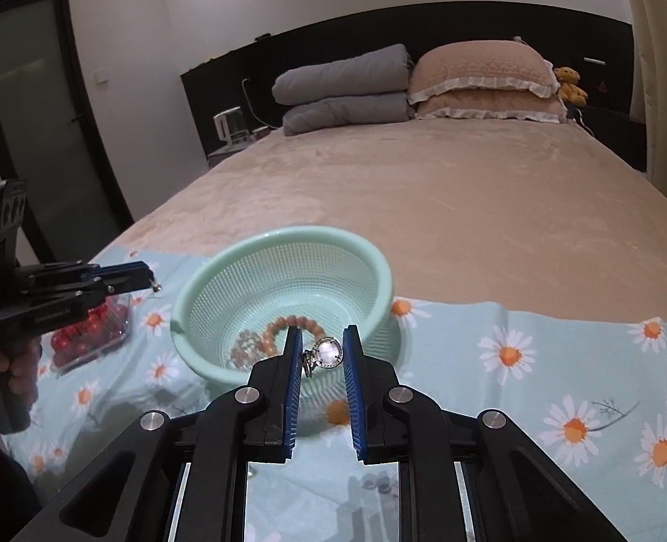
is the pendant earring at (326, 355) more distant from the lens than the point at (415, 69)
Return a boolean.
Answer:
false
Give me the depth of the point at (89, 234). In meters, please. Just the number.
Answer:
1.42
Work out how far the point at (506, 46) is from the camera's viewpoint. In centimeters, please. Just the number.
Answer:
91
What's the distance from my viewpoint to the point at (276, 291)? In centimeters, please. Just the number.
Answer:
38
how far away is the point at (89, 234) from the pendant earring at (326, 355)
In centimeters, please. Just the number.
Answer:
194
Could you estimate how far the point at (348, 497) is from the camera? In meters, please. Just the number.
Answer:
0.18
